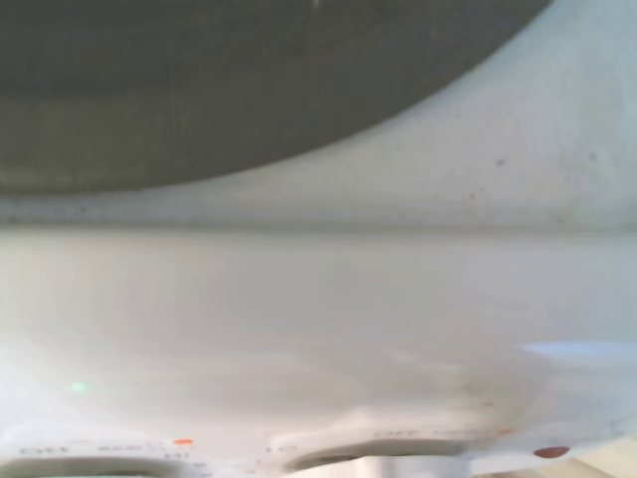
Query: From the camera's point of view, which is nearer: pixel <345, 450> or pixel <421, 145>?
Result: pixel <421, 145>
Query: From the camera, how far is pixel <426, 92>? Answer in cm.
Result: ~10.3 cm
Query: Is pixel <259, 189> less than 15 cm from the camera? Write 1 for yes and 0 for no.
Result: 1
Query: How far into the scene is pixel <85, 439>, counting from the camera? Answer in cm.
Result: ~11.3 cm
